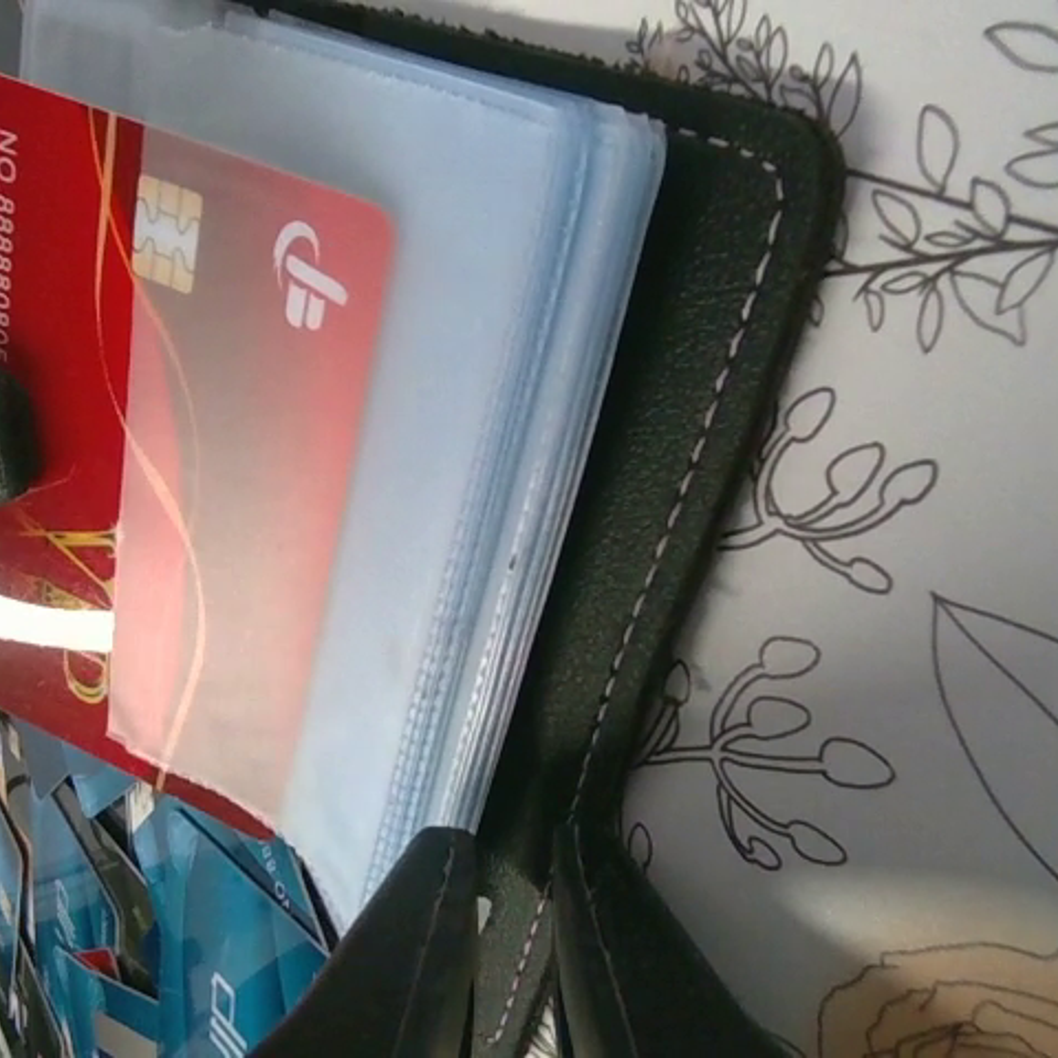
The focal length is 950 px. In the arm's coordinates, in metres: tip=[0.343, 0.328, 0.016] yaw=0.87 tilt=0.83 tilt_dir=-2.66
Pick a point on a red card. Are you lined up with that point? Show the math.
Red card: at (177, 274)
Spot straight below the gripper: (529, 873)
Offset right in the image ≈ -0.037 m
Offset up in the image ≈ 0.062 m
Image right, in the arm's axes = (cos(yaw), sin(yaw)) = (cos(0.87), sin(0.87)) = (0.645, 0.764)
Image up, in the arm's axes = (-sin(yaw), cos(yaw)) = (-0.764, 0.645)
Move = offset right × image right + offset up × image up = -0.037 × (0.645, 0.764) + 0.062 × (-0.764, 0.645) = (-0.071, 0.012) m
Target = tip + move = (0.343, 0.328) + (-0.071, 0.012) = (0.272, 0.340) m
Length of the move = √((-0.071)² + 0.012²) = 0.072 m
Lined up (within 0.02 m)? 0.072 ≥ 0.02, so no
